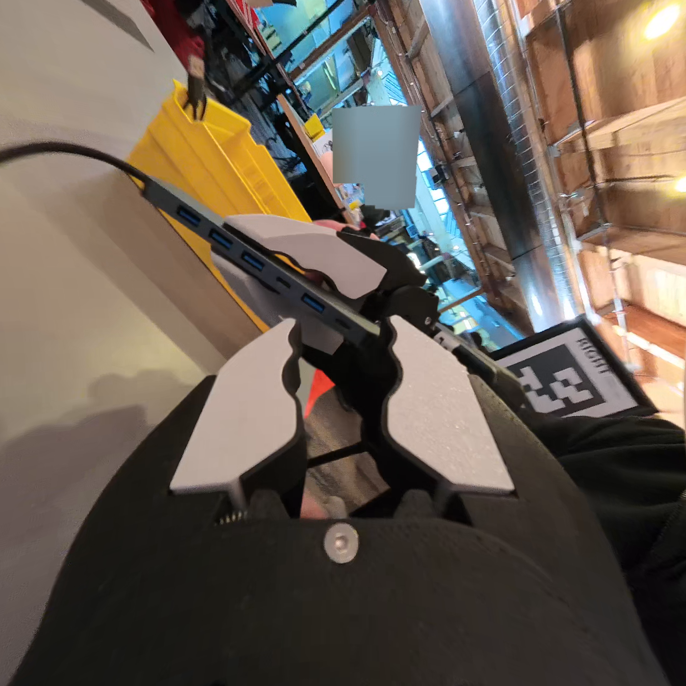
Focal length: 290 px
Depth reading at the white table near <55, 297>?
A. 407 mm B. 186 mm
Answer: B
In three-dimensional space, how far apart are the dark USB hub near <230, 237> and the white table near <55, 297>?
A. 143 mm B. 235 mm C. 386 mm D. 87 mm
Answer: A
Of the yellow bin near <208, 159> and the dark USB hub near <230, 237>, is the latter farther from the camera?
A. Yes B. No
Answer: B
